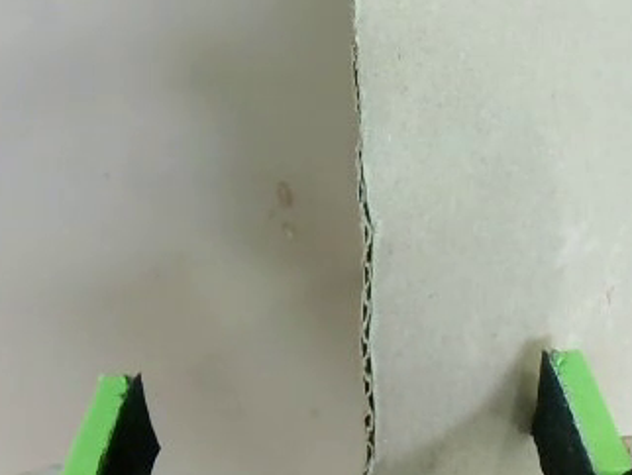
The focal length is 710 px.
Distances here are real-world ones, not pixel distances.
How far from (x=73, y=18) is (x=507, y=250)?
206 millimetres

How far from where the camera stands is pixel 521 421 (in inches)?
6.05

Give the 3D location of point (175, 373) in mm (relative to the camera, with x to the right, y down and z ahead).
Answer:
(-57, 57, 288)

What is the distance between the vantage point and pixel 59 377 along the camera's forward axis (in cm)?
28.4

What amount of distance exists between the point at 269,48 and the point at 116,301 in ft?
0.394

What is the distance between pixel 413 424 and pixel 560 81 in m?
0.083

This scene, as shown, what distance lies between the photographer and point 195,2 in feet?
0.893

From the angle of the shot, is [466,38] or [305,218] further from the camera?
[305,218]

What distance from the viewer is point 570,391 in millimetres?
132

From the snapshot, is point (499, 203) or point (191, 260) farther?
point (191, 260)

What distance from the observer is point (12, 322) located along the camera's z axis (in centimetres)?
28.0

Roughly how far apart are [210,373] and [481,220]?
17.7 cm

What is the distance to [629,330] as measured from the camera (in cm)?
17.8

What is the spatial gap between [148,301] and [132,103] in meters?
0.080

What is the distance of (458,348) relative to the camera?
140 mm

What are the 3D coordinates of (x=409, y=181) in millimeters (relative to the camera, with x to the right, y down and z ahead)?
(17, -10, 130)

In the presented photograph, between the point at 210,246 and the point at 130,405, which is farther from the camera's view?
the point at 210,246

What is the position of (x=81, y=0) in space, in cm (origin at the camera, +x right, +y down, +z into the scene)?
(-9.5, -9.5, 26.8)

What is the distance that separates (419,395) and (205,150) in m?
0.171

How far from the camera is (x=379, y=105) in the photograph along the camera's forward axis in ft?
0.412

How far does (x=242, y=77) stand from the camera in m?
0.277
